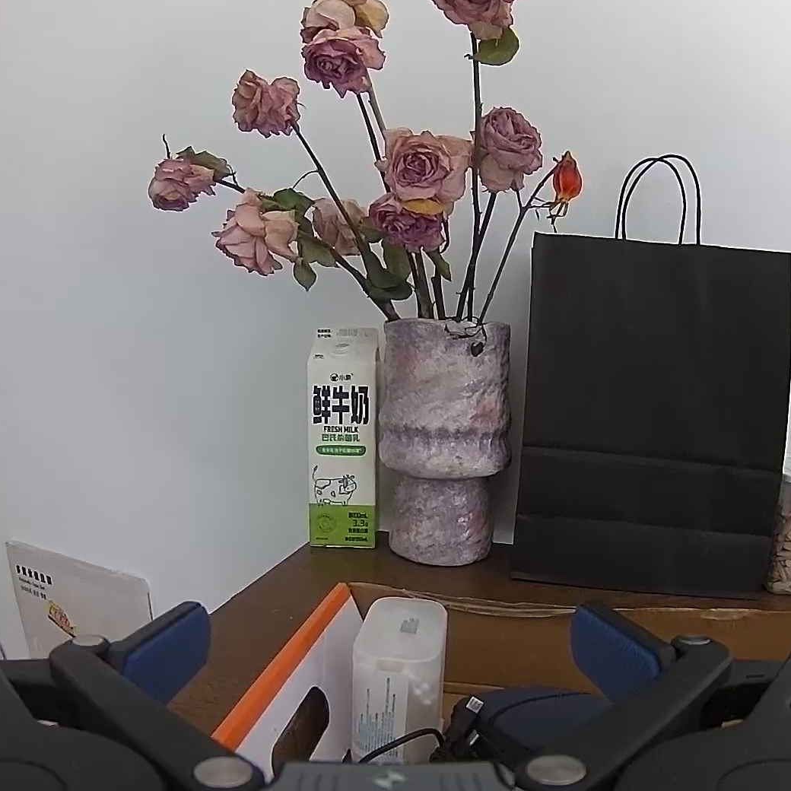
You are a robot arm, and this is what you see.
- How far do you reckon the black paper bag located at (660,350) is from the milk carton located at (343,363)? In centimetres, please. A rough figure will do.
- 31 centimetres
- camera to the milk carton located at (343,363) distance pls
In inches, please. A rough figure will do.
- 23 inches
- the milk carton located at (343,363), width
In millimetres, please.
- 71 millimetres
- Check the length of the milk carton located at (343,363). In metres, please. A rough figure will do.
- 0.23 metres
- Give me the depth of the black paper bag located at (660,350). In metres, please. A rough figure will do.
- 0.47 metres
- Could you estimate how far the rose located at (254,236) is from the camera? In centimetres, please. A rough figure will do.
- 44 centimetres
